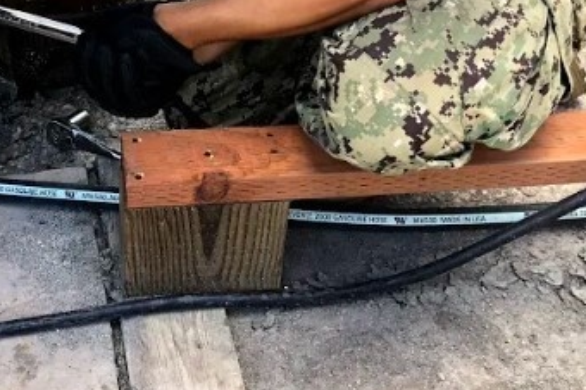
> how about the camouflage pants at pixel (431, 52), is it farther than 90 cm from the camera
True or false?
true
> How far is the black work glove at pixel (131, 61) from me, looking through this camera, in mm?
approximately 1937 mm
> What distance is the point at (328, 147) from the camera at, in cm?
approximately 182.0 cm
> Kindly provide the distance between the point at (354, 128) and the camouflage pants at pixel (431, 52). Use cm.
approximately 12.5 cm
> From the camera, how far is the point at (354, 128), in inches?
approximately 70.2 in
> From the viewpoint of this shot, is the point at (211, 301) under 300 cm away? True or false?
true
